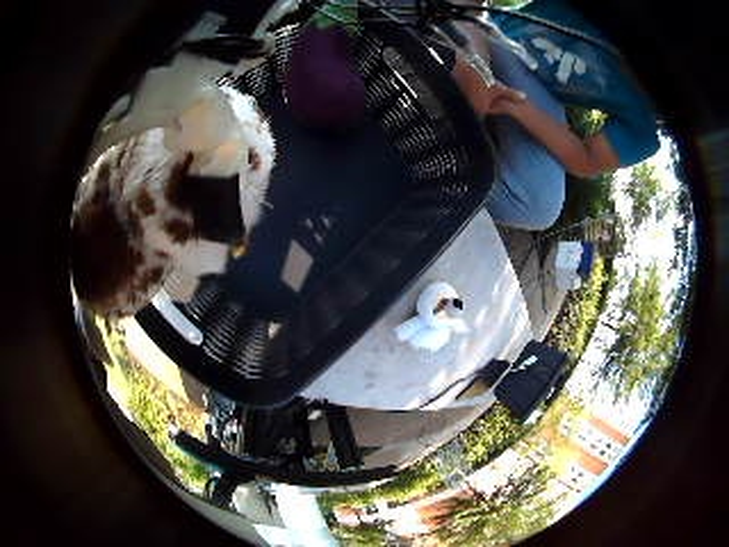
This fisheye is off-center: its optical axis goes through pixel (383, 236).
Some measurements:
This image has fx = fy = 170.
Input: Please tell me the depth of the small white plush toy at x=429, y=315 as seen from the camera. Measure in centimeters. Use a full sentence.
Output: The small white plush toy at x=429, y=315 is at a depth of 26.4 centimeters.
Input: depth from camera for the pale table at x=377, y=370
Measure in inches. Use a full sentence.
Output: The pale table at x=377, y=370 lies at roughly 13.2 inches from the camera.
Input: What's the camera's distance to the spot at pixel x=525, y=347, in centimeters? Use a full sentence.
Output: Along the camera's viewing axis, the spot at pixel x=525, y=347 is 78.2 centimeters out.
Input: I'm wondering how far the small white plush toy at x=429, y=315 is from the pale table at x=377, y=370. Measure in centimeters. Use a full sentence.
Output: The vector from the pale table at x=377, y=370 to the small white plush toy at x=429, y=315 has a length of 19.6 centimeters.
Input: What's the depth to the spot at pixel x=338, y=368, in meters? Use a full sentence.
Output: The spot at pixel x=338, y=368 lies at roughly 0.299 meters from the camera.
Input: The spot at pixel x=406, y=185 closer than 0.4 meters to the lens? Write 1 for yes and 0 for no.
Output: 1
